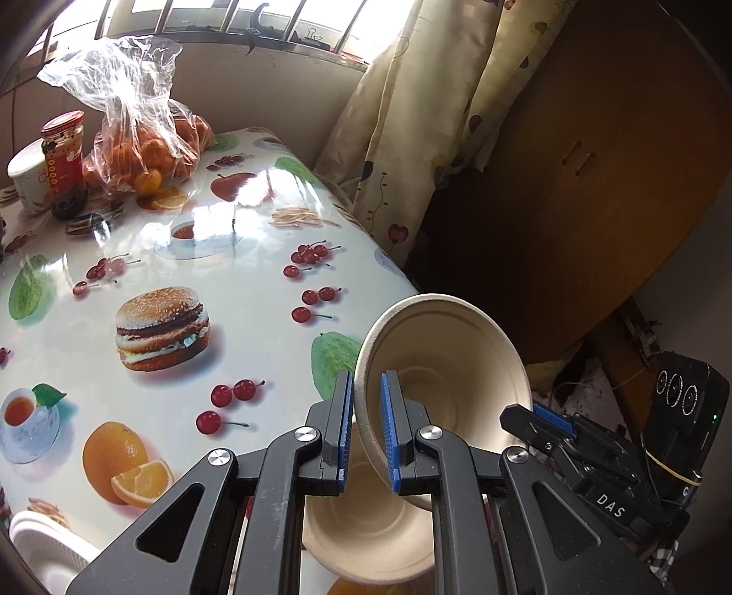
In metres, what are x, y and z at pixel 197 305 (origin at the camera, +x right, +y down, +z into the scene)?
(-0.157, -0.003, 0.233)

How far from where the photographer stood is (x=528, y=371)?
0.82 metres

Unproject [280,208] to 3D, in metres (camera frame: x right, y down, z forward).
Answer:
(-0.115, -0.137, 0.358)

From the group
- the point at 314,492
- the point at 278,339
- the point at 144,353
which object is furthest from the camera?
the point at 278,339

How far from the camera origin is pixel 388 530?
0.17 meters

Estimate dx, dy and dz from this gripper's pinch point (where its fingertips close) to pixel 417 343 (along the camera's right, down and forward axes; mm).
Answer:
(35, -12, 52)

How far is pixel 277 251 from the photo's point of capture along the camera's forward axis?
31.5cm

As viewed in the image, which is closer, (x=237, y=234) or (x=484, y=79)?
(x=237, y=234)

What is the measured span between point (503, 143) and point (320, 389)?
36.02 inches

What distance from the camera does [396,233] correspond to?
56.8 centimetres

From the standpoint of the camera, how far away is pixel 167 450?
15.1 centimetres

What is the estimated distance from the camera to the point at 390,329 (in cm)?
15.8

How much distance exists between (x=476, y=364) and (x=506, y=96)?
0.85m

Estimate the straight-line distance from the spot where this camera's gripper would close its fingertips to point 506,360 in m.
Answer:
0.11

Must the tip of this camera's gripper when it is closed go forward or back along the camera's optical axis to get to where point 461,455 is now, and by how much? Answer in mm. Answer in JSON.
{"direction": "back", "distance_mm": 62}

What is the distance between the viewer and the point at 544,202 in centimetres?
68.9

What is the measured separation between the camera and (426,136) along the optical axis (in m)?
0.44

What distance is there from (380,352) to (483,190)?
870 millimetres

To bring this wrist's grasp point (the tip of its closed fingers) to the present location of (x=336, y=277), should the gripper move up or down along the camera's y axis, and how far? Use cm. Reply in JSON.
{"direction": "up", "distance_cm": 7.1}

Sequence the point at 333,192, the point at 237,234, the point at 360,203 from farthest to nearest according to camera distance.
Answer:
the point at 333,192
the point at 360,203
the point at 237,234

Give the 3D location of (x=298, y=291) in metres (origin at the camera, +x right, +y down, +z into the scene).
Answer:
(-0.070, -0.018, 0.294)

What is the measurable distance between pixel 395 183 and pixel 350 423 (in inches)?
19.84

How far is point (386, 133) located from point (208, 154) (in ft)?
1.06

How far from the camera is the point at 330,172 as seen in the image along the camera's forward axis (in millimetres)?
678

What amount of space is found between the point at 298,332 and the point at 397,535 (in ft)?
0.67

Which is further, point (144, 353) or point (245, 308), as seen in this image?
point (245, 308)
